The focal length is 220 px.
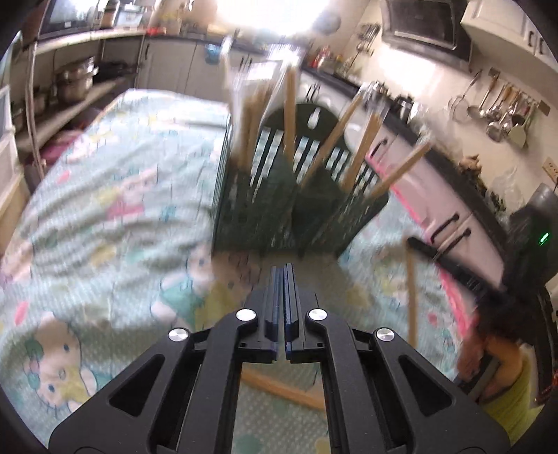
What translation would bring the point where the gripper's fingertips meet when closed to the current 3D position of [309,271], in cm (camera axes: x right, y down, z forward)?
(3.7, 2.4, 12.2)

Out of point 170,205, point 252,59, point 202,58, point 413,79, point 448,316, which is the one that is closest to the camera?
point 170,205

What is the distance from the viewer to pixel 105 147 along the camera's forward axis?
0.257m

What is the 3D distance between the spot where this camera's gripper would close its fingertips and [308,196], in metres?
0.086

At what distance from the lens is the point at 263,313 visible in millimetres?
82

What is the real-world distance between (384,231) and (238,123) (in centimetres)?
35.1

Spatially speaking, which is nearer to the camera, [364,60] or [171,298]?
[171,298]

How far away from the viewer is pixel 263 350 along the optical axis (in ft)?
0.208

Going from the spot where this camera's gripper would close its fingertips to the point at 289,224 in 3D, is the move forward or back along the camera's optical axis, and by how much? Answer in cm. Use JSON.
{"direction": "forward", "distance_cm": 8.7}

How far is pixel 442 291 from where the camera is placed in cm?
33.0

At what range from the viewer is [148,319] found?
0.483 ft

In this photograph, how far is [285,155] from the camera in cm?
21.3

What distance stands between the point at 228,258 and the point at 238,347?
0.547 ft

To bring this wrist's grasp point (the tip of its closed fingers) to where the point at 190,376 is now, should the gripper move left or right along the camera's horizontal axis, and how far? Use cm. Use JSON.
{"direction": "left", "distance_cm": 2.9}

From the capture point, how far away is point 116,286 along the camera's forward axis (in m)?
0.150

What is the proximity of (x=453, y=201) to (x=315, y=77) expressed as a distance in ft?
3.841

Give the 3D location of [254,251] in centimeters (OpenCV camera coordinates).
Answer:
(-2.8, 3.2, 24.2)

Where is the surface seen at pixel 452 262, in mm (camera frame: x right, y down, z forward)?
(152, 35, 141)

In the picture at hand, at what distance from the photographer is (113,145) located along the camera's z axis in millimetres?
267

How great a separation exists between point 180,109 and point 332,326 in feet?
1.762

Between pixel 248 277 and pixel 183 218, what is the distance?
101 millimetres

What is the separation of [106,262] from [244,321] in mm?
183

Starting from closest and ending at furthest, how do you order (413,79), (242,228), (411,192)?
(242,228) → (411,192) → (413,79)

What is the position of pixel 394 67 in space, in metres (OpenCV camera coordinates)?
(0.894, -1.196, 1.154)

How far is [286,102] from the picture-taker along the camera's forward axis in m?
0.185

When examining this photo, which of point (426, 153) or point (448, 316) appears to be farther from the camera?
point (426, 153)

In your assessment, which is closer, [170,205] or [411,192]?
[170,205]
